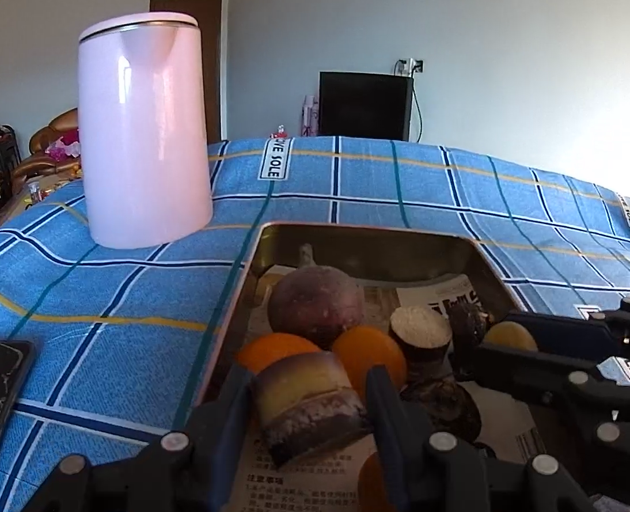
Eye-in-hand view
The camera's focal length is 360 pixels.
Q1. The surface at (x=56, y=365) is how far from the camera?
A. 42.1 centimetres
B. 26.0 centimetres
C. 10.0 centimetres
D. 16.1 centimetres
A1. D

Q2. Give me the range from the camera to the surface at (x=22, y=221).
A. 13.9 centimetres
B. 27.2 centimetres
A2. B

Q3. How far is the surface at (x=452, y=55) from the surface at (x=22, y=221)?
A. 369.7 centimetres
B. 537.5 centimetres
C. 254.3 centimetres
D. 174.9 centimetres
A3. D

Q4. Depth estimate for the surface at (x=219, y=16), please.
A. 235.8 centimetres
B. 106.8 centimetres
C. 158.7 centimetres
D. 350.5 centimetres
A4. D

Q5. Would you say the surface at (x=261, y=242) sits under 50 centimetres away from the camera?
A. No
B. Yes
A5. B

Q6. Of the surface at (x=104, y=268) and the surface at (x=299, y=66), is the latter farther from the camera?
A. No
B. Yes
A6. B

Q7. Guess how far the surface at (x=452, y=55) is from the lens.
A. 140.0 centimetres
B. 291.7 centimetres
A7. A

